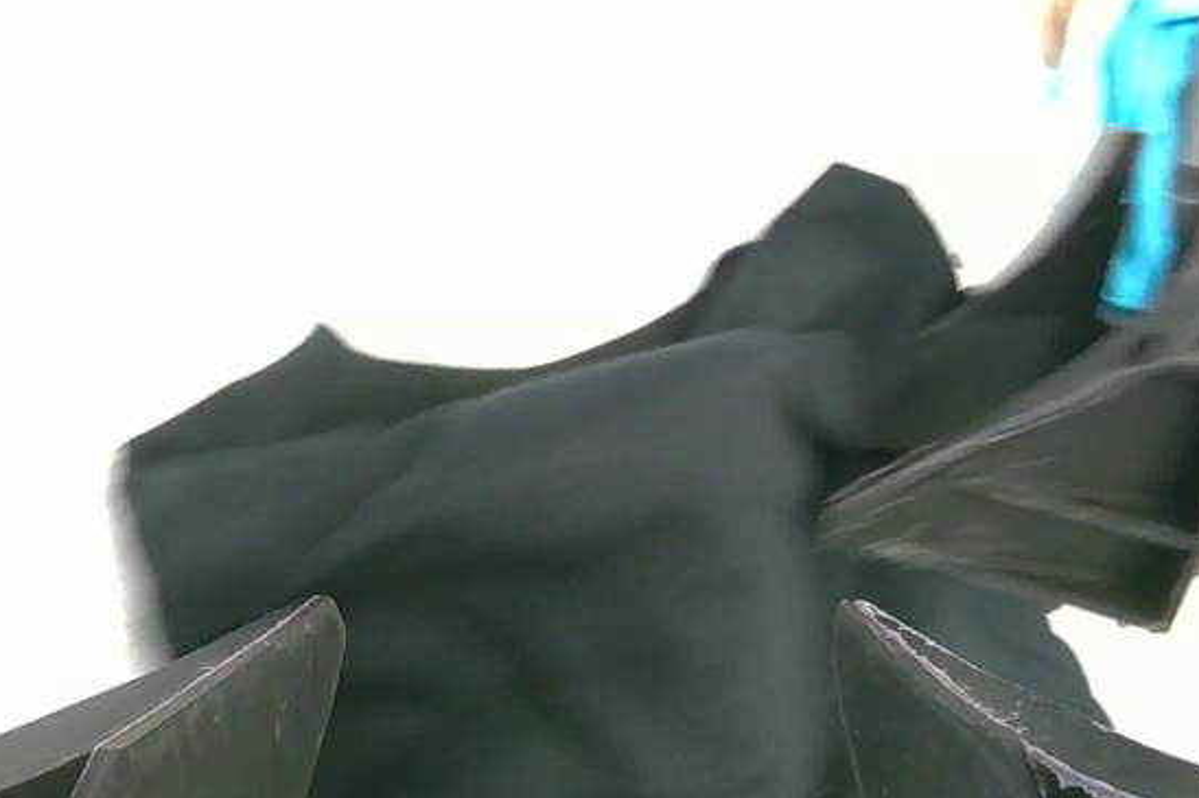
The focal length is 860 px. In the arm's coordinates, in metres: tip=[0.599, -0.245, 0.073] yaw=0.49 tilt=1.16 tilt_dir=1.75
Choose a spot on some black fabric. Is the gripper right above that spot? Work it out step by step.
Black fabric: pixel (585, 785)
Where the gripper would land: (509, 621)
Gap right in the image: about 0.023 m
Gap up in the image: about -0.034 m
Image right, in the arm's axes = (cos(yaw), sin(yaw)) = (cos(0.49), sin(0.49)) = (0.882, 0.471)
Image up, in the arm's axes = (-sin(yaw), cos(yaw)) = (-0.471, 0.882)
Move = gap right * image right + gap up * image up = 0.023 * (0.882, 0.471) + (-0.034) * (-0.471, 0.882) = (0.036, -0.019) m
Target = tip + move = (0.599, -0.245) + (0.036, -0.019) = (0.635, -0.264) m
Length of the move = sqrt(0.036^2 + (-0.019)^2) = 0.041 m
Lined up (within 0.02 m)? 0.041 >= 0.02, so no
